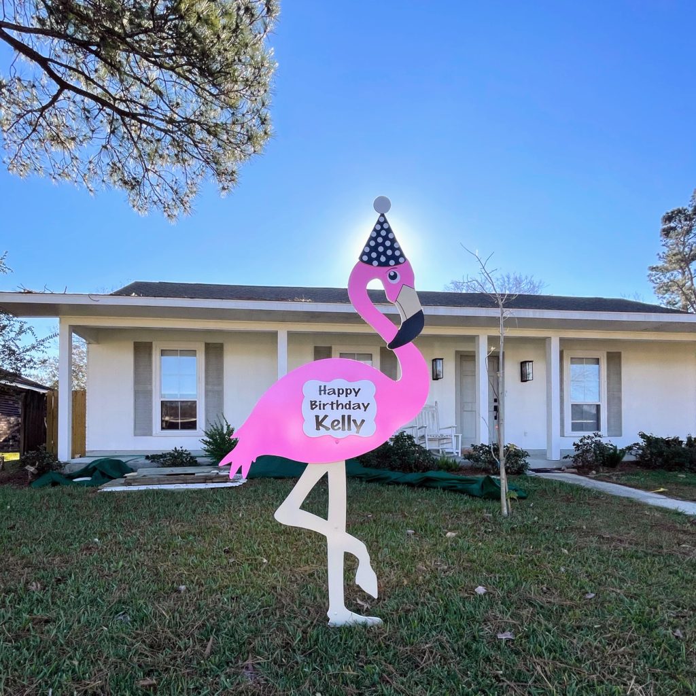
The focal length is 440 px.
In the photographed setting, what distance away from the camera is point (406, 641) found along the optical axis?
2457 millimetres

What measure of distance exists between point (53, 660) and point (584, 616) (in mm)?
2998

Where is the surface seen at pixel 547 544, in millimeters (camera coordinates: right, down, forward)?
(1798, 1768, 4004)

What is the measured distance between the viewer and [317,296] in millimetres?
10344

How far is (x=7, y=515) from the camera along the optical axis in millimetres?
4922

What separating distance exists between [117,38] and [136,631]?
656 centimetres

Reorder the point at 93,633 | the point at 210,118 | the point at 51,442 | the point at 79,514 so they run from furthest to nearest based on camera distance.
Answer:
the point at 51,442 > the point at 210,118 > the point at 79,514 > the point at 93,633

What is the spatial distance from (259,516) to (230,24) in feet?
20.5

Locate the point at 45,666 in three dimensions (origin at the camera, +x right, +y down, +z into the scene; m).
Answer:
(-1.51, 1.59, 2.21)

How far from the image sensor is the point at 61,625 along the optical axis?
8.50 feet

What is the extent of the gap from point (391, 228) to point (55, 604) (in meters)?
3.24

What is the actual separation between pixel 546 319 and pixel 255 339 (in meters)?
5.85

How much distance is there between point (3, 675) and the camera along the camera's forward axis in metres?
2.14

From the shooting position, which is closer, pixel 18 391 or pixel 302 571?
pixel 302 571

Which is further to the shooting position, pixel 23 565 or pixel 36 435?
pixel 36 435

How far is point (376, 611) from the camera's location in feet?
9.20

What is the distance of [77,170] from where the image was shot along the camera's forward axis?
7.01m

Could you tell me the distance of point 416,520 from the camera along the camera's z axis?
4.72m

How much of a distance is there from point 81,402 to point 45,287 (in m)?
2.80

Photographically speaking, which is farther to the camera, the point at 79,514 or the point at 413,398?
the point at 79,514

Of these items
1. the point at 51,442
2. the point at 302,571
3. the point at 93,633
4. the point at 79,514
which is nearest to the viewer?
the point at 93,633

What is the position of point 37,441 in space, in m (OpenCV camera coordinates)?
(-6.57, 1.98, 9.41)

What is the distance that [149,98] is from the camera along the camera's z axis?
6871 mm
